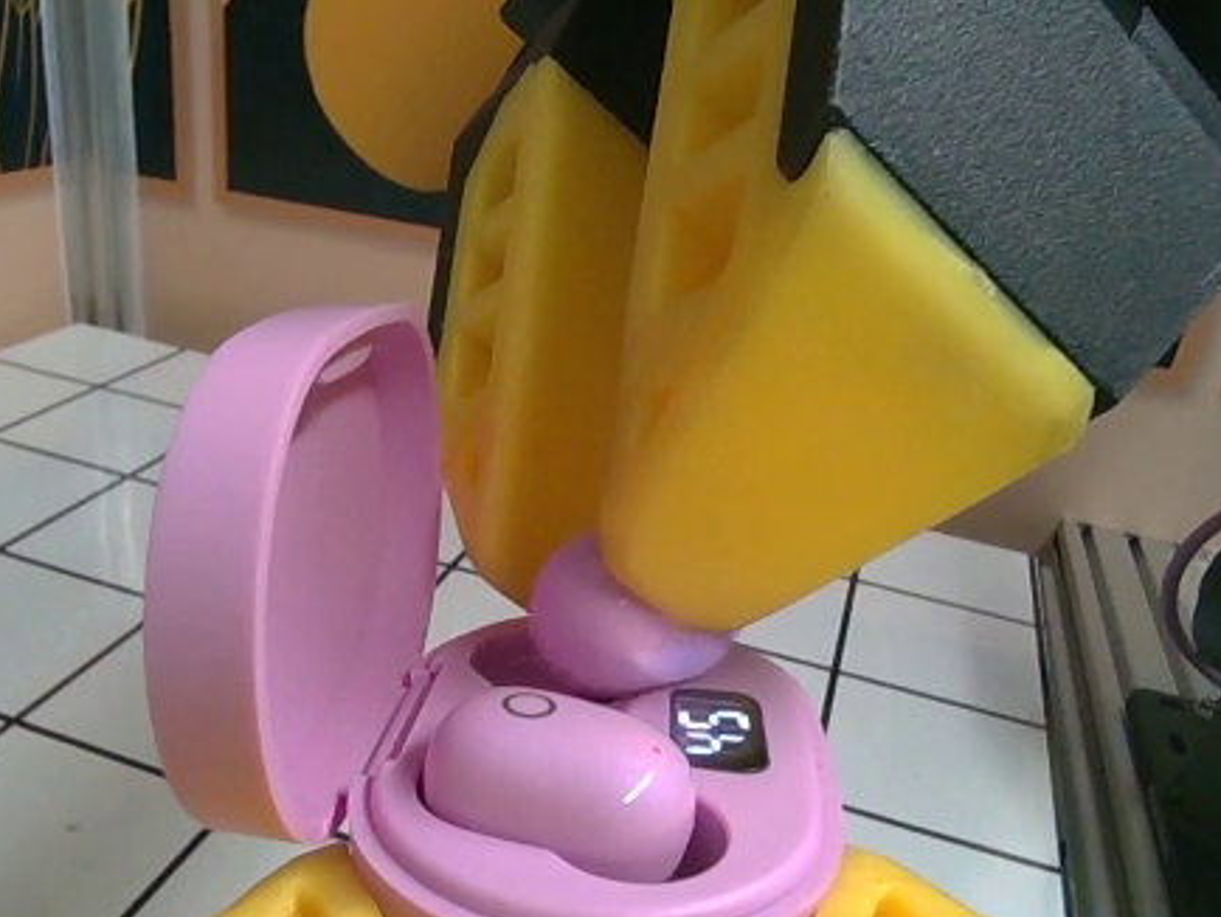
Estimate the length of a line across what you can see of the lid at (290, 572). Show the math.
Actual size ≈ 3.7 cm
Opposite edges: (264, 834), (317, 311)
Size in the image = sqrt((317 - 264)^2 + (834 - 311)^2) = 526 px
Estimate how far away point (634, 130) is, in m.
0.132
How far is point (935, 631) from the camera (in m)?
0.578
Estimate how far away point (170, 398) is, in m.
0.733
